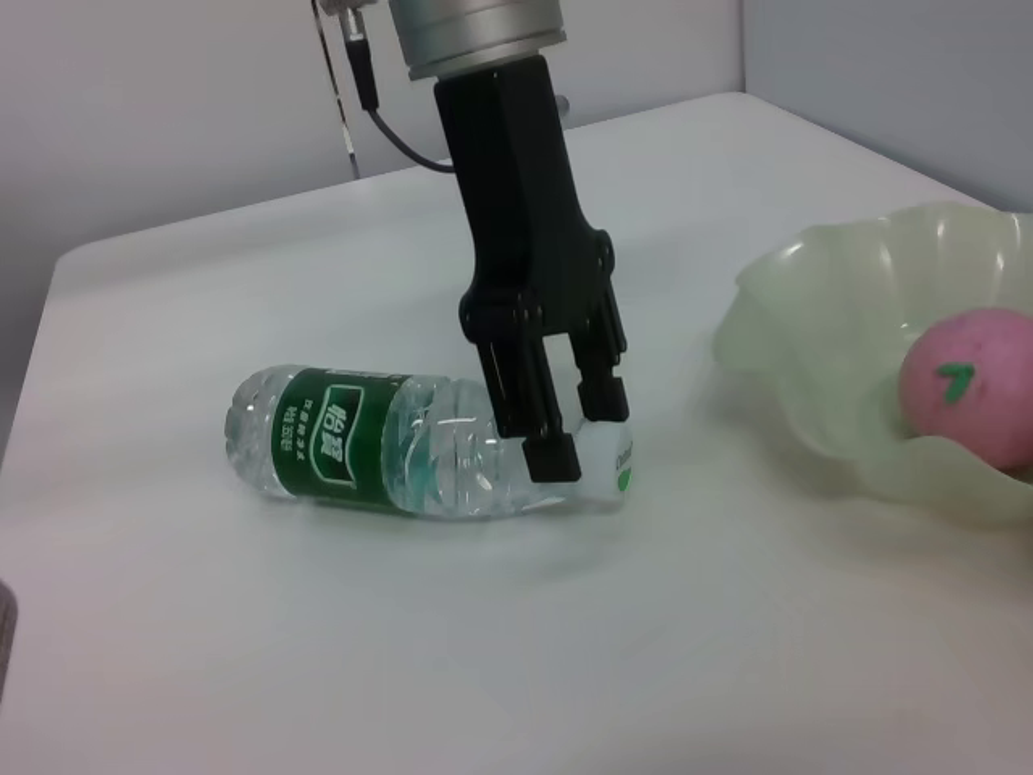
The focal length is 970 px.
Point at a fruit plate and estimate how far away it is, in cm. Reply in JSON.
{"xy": [830, 310], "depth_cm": 47.8}
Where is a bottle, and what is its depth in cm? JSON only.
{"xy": [410, 444], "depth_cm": 40.2}
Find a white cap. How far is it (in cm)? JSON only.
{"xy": [604, 443], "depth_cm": 38.9}
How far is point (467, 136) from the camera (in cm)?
31.3
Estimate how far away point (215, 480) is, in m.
0.479
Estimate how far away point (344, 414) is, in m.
0.412
